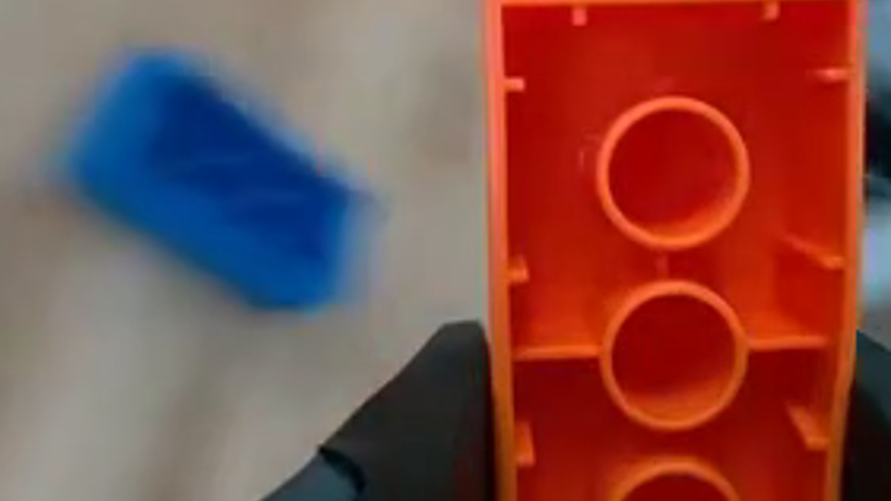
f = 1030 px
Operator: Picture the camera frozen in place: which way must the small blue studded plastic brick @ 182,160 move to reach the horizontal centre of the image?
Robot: right
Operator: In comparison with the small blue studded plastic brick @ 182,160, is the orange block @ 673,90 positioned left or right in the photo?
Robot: right
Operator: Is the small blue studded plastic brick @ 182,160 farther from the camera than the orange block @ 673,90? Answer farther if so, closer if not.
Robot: farther
